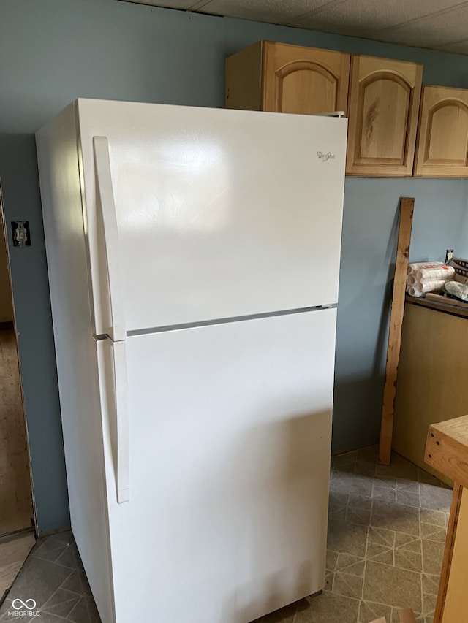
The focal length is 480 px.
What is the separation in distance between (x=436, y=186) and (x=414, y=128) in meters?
0.56

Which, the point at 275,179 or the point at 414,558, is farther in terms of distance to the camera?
the point at 414,558

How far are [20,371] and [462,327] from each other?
6.93ft

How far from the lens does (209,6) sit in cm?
191

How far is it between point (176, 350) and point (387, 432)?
6.05 feet

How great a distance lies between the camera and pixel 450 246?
292 centimetres

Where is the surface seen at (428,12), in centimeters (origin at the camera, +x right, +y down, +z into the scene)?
(81, -125, 199)

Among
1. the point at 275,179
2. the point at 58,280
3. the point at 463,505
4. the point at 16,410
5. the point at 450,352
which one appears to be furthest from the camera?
the point at 16,410

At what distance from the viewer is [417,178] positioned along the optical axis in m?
2.69

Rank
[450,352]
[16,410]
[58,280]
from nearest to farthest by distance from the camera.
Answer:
[58,280]
[450,352]
[16,410]

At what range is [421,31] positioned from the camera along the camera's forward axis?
2.26 metres

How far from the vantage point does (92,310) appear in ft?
4.22

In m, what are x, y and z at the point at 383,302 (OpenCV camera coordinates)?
(0.88, -0.05, 2.79)

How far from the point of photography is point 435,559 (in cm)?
207

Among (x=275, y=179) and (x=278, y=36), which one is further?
(x=278, y=36)

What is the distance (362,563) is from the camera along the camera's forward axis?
2051mm

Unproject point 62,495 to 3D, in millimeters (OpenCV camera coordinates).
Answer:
(-788, 846, 2188)

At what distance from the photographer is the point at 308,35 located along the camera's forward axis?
88.2 inches

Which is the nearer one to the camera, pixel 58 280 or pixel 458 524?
pixel 458 524

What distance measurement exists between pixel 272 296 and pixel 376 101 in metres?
1.28

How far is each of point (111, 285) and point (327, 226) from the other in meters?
0.73

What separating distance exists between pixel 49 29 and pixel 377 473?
8.63 feet

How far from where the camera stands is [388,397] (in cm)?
273
